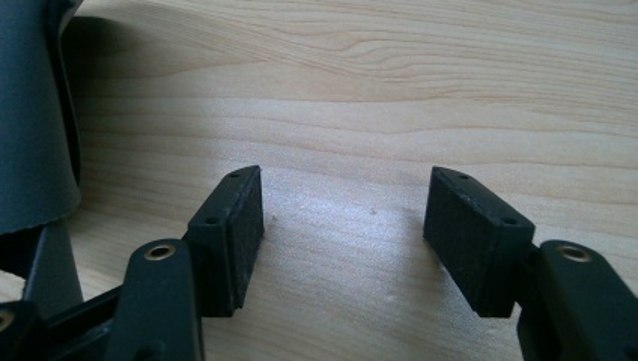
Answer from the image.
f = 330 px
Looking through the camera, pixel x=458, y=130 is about 0.138 m away.
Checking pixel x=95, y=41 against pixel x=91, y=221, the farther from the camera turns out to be pixel x=95, y=41.
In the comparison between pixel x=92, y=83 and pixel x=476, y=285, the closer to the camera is pixel x=476, y=285.
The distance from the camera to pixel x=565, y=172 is 0.130 m.
